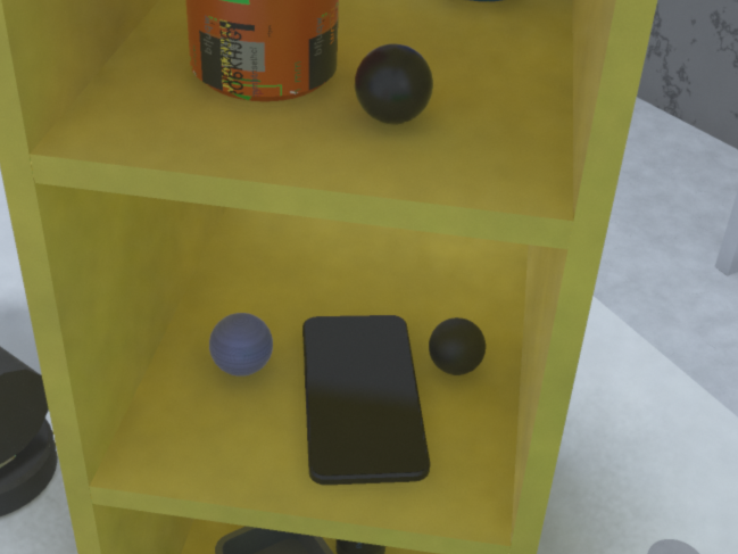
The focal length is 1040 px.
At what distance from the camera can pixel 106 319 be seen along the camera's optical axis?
62.2 centimetres

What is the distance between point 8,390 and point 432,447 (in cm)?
39.1

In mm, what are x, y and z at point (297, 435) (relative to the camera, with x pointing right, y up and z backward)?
(-46, -102, -669)

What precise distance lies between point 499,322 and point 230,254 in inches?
8.68

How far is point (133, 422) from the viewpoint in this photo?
0.673 meters

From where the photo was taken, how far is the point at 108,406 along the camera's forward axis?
25.41 inches

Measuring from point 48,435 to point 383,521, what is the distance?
447mm

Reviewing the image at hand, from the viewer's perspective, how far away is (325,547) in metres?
0.839

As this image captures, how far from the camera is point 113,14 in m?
0.571

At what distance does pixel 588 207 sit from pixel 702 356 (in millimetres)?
1880

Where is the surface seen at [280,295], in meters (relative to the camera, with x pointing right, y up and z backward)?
(-0.067, -0.014, -0.785)

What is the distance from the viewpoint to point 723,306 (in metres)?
2.365

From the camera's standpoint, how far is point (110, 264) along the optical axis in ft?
2.025

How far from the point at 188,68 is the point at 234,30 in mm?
64

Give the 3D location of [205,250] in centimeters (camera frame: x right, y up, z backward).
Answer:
(-12.9, 2.1, -82.5)

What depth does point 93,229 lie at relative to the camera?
583 millimetres

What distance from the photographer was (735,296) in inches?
94.43
